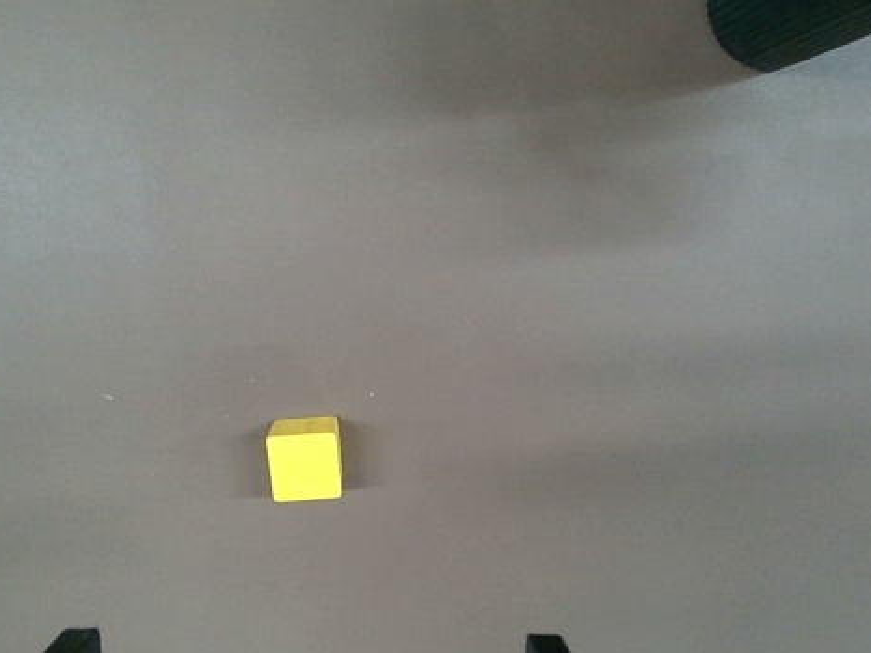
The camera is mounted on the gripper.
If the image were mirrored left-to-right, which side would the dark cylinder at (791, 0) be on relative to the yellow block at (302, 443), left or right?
left
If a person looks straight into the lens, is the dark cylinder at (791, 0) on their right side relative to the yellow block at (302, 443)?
no
